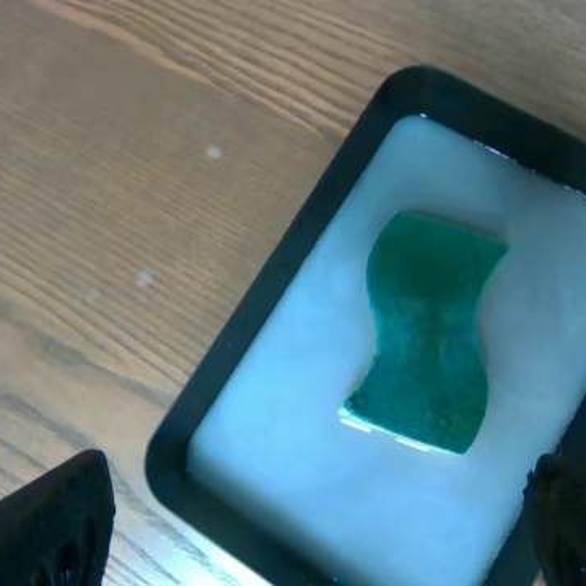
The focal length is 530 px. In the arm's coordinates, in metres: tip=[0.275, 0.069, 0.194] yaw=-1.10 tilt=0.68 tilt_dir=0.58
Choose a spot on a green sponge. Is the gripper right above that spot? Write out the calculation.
Green sponge: pixel (419, 397)
Going straight down, the gripper lands at: (347, 434)
Gap right in the image ≈ 0.037 m
Gap up in the image ≈ 0.019 m
Image right, in the arm's axes = (cos(yaw), sin(yaw)) = (cos(-1.10), sin(-1.10)) = (0.454, -0.891)
Image up, in the arm's axes = (-sin(yaw), cos(yaw)) = (0.891, 0.454)
Move = gap right × image right + gap up × image up = 0.037 × (0.454, -0.891) + 0.019 × (0.891, 0.454) = (0.034, -0.024) m
Target = tip + move = (0.275, 0.069) + (0.034, -0.024) = (0.309, 0.045) m
Length of the move = √(0.034² + (-0.024)²) = 0.042 m
Lined up (within 0.02 m)? 0.042 ≥ 0.02, so no
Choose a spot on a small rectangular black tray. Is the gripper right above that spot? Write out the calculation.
Small rectangular black tray: pixel (422, 90)
Going straight down, the gripper lands at: (347, 434)
Gap right in the image ≈ 0.042 m
Gap up in the image ≈ 0.189 m
Image right, in the arm's axes = (cos(yaw), sin(yaw)) = (cos(-1.10), sin(-1.10)) = (0.454, -0.891)
Image up, in the arm's axes = (-sin(yaw), cos(yaw)) = (0.891, 0.454)
Move = gap right × image right + gap up × image up = 0.042 × (0.454, -0.891) + 0.189 × (0.891, 0.454) = (0.187, 0.048) m
Target = tip + move = (0.275, 0.069) + (0.187, 0.048) = (0.462, 0.117) m
Length of the move = √(0.187² + 0.048²) = 0.193 m
Lined up (within 0.02 m)? 0.193 ≥ 0.02, so no
